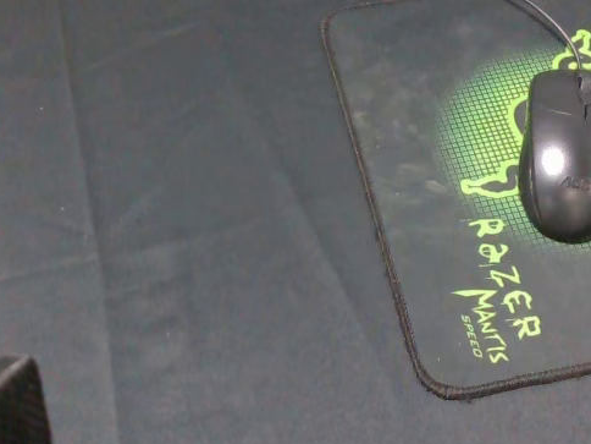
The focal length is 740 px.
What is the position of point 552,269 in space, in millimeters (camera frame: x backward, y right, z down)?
(-383, 134, 25)

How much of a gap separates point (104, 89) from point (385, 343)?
9.40 inches

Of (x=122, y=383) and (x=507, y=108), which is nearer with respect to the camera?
(x=122, y=383)

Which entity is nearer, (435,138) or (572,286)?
(572,286)

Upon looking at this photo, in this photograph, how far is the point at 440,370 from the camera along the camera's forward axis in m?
0.359

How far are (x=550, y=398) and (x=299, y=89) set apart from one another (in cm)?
23.2

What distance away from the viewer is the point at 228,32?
49.0 cm

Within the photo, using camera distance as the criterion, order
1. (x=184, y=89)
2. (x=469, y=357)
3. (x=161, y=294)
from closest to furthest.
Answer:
1. (x=469, y=357)
2. (x=161, y=294)
3. (x=184, y=89)

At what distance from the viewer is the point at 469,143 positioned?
42.8cm

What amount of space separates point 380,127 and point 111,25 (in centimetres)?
19.7

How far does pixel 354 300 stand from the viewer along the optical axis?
1.254 feet

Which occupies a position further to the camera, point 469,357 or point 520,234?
point 520,234

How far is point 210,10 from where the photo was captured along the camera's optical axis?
50.3 cm

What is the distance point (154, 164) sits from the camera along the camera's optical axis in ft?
1.429

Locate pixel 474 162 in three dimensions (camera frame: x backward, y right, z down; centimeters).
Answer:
(-42.1, 10.2, -3.4)

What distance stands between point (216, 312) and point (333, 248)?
0.071 meters

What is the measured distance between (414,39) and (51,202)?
24.4 cm

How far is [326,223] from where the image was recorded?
1.338 ft

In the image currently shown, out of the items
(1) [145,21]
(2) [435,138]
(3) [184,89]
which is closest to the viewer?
(2) [435,138]

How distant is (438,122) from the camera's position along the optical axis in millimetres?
438

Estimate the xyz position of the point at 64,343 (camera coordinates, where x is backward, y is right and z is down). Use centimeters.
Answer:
(-37.8, -11.6, 6.0)

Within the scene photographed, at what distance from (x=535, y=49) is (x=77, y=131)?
0.287 metres

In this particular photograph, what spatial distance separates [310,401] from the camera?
35.5 cm
